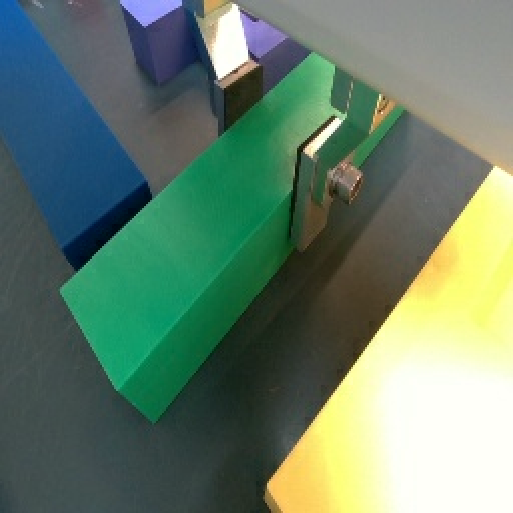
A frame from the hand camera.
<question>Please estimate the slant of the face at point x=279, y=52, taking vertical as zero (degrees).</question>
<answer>3</answer>
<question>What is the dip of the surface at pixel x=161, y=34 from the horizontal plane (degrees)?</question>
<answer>90</answer>
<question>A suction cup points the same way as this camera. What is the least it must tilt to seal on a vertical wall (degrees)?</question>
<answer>57</answer>
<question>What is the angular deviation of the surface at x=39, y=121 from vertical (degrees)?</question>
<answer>90</answer>
